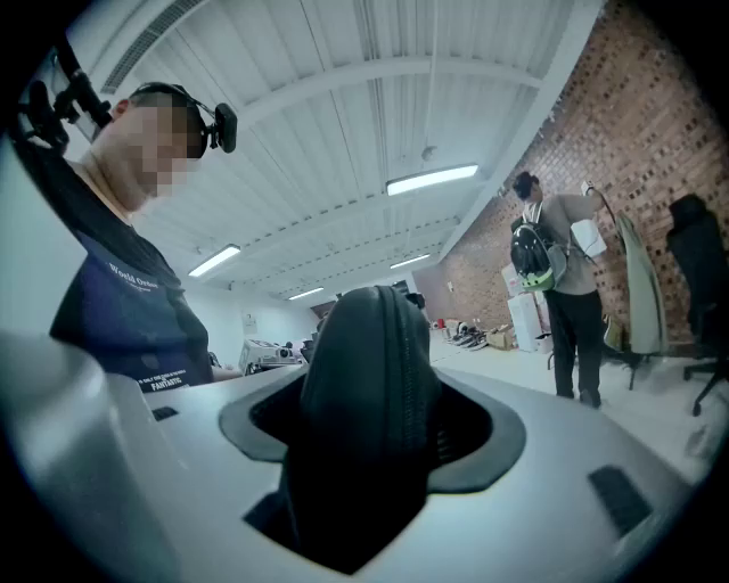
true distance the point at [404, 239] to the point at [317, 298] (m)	3.96
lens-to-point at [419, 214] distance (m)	3.29
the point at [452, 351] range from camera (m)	3.55
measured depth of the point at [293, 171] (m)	1.64
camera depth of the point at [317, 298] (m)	6.26
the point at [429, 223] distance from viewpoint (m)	3.76
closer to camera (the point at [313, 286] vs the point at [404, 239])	point at [404, 239]
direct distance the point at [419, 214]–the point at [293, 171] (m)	2.52
